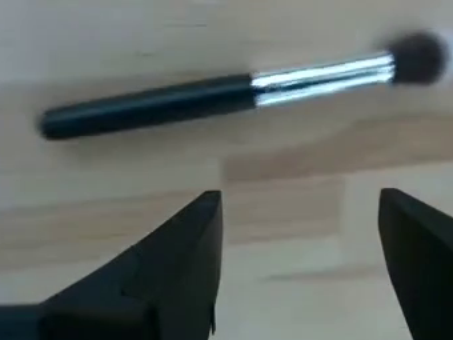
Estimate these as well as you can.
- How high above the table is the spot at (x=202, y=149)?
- 0.0 cm
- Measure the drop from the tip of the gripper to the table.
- 5.4 cm
